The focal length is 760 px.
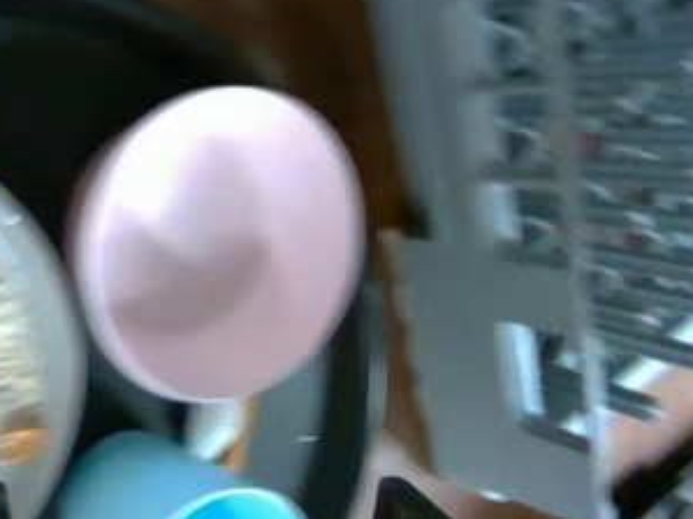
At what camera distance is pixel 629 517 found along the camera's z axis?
0.585 metres

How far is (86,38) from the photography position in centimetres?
27.5

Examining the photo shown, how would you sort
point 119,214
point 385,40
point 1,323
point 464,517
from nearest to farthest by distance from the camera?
point 1,323
point 119,214
point 385,40
point 464,517

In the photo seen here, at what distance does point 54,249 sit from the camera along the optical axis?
28.1 centimetres

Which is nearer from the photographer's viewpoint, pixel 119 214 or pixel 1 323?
pixel 1 323

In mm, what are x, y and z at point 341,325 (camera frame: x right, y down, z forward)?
(-4, 33, 381)

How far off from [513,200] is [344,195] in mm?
87

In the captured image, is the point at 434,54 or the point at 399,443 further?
the point at 399,443

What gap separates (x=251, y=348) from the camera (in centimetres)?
31.2

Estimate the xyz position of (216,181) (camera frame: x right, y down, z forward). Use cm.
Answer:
(-5.6, -3.3, 31.9)

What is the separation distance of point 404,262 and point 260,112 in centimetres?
14.9

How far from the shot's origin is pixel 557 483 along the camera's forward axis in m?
0.398

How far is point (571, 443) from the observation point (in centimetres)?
38.3

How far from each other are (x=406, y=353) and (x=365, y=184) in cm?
10.3

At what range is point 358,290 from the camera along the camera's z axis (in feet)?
1.218

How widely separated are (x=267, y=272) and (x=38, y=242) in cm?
10.6

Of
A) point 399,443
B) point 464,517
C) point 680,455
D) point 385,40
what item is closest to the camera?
point 385,40

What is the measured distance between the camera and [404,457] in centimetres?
44.6

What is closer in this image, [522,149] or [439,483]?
[522,149]

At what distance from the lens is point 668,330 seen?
1.822ft

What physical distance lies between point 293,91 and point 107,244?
4.58 inches

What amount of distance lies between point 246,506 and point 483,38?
0.694ft

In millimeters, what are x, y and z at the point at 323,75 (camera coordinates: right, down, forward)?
(-12, -87, 359)
